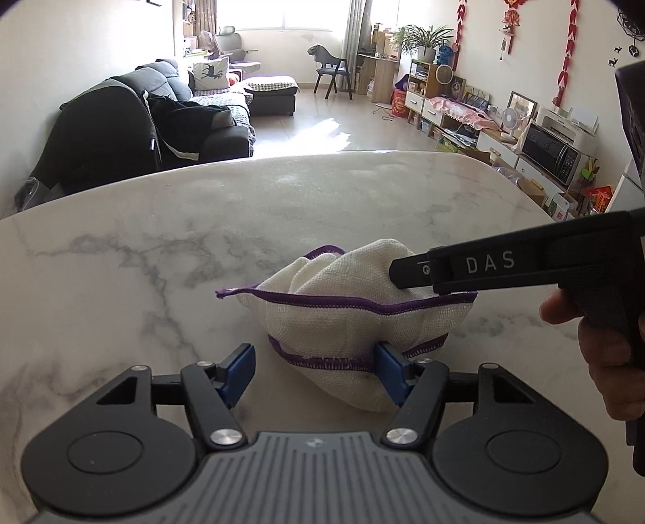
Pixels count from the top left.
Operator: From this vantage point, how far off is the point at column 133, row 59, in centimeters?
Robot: About 145.5 centimeters from the camera.
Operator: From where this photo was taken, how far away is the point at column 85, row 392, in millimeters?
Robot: I'd say 145 millimeters.
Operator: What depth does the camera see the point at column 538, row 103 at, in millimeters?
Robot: Roughly 1530 millimeters.
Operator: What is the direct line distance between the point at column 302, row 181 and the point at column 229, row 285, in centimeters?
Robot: It comes to 17.4 centimeters.
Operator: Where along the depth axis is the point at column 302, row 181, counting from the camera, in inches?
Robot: 13.2 inches or so.
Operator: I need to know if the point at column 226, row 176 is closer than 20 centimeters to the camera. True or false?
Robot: false
